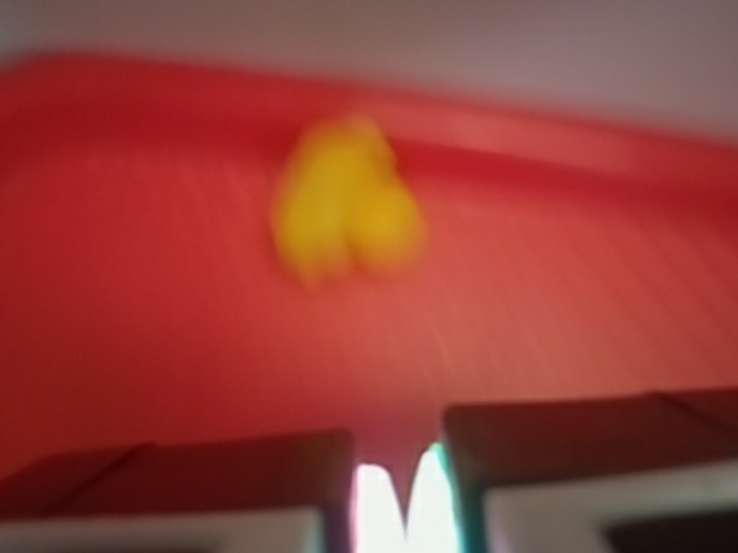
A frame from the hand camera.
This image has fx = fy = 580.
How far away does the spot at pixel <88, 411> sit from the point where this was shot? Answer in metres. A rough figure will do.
0.14
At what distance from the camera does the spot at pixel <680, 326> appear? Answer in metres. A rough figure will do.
0.14
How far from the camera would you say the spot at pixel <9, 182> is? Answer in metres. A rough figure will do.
0.14
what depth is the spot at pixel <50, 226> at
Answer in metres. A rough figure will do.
0.14
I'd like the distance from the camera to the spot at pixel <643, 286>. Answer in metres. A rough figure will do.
0.14
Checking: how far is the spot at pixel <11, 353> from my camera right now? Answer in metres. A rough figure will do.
0.14
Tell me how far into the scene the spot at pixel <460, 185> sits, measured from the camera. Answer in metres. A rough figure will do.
0.14
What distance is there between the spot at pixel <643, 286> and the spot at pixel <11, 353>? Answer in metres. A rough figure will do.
0.15
